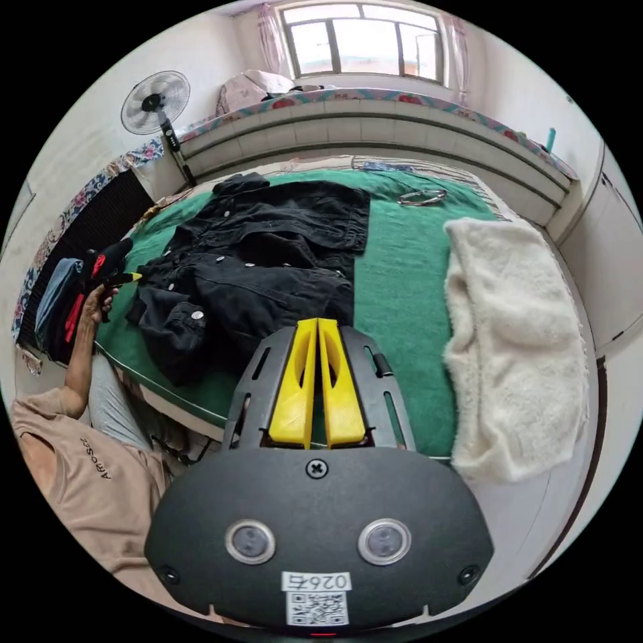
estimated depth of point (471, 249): 27 centimeters.
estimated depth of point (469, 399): 20 centimeters.
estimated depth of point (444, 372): 24 centimeters.
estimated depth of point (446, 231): 31 centimeters.
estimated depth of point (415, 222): 38 centimeters.
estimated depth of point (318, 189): 40 centimeters.
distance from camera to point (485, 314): 22 centimeters.
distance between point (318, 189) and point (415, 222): 25 centimeters.
